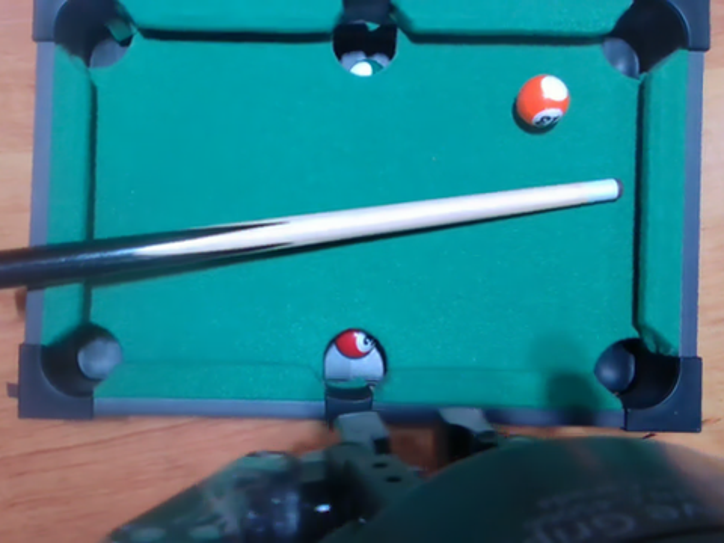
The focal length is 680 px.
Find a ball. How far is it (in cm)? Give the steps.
Pixel: (540, 103)
Edges: (525, 84), (560, 119)
Size in pixels = sqrt((560 - 525)^2 + (119 - 84)^2) = 49 px
Real size ≈ 2.5 cm
Depth = focal length * real size / size in pixels = 680 * 2.5 / 49 = 34.7 cm
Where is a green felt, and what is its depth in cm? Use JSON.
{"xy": [239, 133], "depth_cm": 37.3}
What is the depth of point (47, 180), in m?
0.356
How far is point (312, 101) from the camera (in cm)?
37.2
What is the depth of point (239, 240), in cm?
34.5
